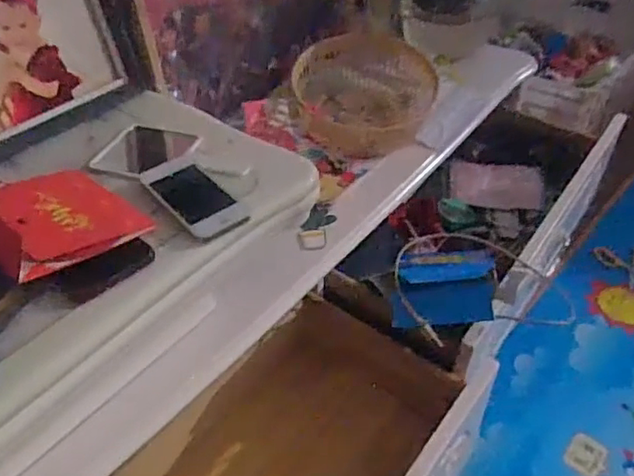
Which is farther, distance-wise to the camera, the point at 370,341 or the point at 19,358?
the point at 370,341

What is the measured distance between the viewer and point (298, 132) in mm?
831

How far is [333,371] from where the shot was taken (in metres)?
0.727

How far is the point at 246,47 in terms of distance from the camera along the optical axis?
83.1 centimetres

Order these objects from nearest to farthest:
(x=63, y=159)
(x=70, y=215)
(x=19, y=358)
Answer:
1. (x=19, y=358)
2. (x=70, y=215)
3. (x=63, y=159)

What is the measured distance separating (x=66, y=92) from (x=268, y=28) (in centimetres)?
31.4

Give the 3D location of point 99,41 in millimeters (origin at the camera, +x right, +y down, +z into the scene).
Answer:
(-243, -220, 668)

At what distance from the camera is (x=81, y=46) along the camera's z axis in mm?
657

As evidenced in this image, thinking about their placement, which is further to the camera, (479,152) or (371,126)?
(479,152)

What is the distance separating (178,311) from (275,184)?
15.5cm

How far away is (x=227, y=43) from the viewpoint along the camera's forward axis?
0.805 m

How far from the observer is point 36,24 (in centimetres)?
62.0

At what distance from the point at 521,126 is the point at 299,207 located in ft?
1.677

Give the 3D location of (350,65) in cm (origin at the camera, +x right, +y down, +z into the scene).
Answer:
(5.1, -25.9, 90.1)

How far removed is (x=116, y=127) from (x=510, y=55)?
68.6 centimetres

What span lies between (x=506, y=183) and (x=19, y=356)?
783 mm

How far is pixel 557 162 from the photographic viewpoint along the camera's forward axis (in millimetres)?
932

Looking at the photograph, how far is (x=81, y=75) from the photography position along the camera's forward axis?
26.18 inches

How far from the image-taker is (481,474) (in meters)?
0.846

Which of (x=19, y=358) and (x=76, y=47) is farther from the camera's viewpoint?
(x=76, y=47)

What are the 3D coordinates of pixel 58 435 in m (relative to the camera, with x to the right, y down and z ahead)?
(-0.206, 0.157, 0.475)

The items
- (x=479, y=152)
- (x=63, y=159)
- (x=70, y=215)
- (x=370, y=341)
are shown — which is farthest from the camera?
(x=479, y=152)

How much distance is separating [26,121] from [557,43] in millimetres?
1092
